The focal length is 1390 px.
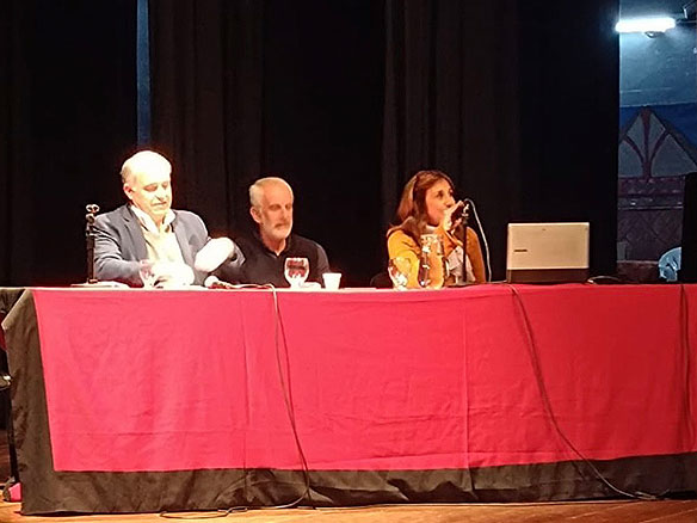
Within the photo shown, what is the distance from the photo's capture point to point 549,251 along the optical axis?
174 inches

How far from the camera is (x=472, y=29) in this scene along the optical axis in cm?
630

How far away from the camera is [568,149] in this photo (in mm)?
6905

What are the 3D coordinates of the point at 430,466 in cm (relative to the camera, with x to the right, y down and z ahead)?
(25, 62, 425)

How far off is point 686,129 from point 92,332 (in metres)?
6.01

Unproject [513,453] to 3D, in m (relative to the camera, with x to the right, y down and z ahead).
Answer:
(0.51, 0.59, 4.30)

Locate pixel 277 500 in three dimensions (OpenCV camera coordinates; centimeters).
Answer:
(-21, 72, 416)

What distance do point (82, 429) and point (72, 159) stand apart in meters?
3.12

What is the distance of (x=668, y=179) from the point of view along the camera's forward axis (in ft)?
29.7

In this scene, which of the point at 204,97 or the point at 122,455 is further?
the point at 204,97

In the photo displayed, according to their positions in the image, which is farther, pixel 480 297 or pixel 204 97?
pixel 204 97

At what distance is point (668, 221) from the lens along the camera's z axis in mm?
8965

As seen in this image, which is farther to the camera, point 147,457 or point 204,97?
point 204,97

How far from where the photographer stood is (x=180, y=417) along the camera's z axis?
4033mm

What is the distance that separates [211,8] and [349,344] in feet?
9.19

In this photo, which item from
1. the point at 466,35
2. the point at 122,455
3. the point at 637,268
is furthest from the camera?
the point at 637,268

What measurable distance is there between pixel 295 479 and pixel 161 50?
9.17ft

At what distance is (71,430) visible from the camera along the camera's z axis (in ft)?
13.0

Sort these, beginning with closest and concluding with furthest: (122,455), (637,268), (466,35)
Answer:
(122,455)
(466,35)
(637,268)

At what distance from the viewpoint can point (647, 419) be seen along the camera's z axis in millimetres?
4395

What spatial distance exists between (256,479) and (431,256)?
3.09 feet

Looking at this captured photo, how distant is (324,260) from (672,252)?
168 inches

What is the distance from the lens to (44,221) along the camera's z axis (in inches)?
268
